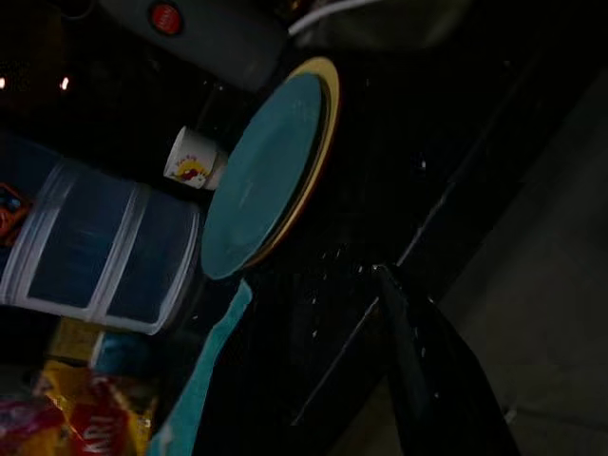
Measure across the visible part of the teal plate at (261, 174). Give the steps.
True size ≈ 20.1 cm
Edges: (211, 276), (312, 74)
Apparent size = √((312 - 211)² + (276 - 74)²) = 226 px
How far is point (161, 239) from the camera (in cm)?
56.4
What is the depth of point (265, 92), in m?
0.540
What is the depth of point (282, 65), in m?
0.530
